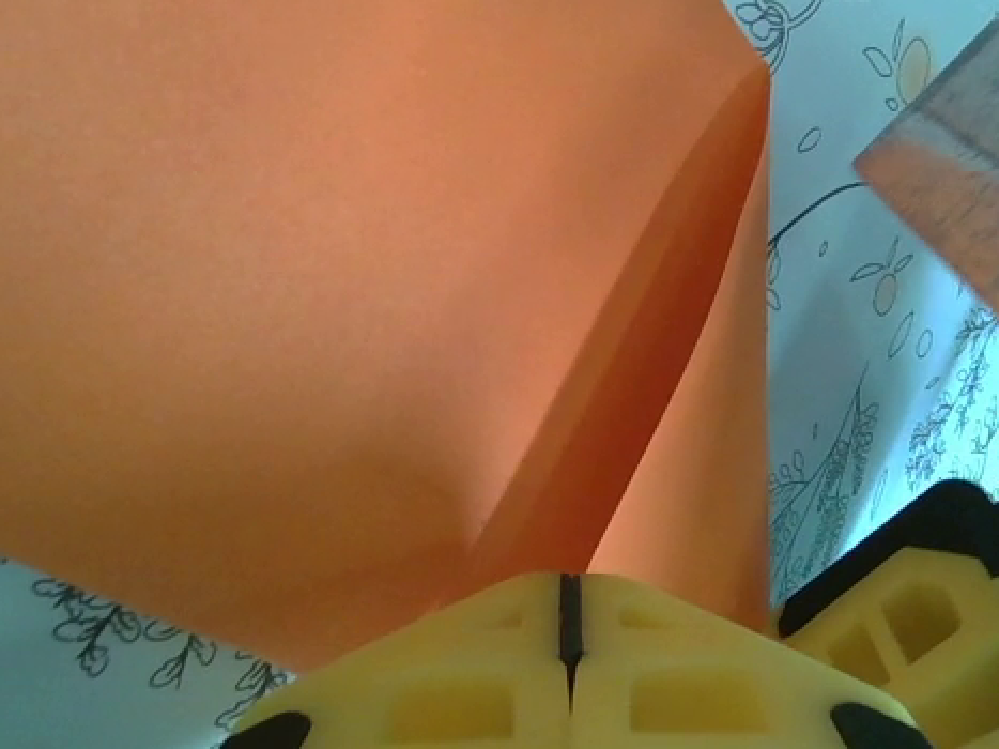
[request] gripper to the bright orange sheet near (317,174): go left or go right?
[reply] left
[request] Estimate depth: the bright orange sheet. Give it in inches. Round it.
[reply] 3 inches
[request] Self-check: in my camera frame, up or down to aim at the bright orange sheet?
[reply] up
